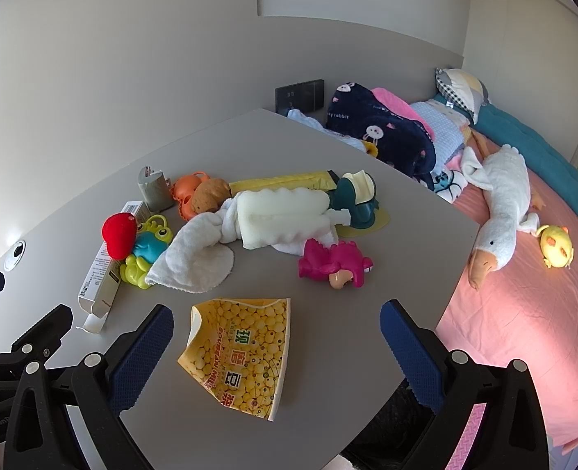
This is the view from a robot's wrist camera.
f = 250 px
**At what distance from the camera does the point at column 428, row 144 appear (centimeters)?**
Approximately 49.8 centimeters

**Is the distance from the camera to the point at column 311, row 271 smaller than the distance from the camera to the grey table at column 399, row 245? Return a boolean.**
True

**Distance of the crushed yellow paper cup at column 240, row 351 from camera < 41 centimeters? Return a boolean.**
True

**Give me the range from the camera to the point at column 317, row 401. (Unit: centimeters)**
Approximately 16.6 centimeters

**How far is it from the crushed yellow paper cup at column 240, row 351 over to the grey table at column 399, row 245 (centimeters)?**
Approximately 20.3 centimeters

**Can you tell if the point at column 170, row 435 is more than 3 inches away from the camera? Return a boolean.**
True

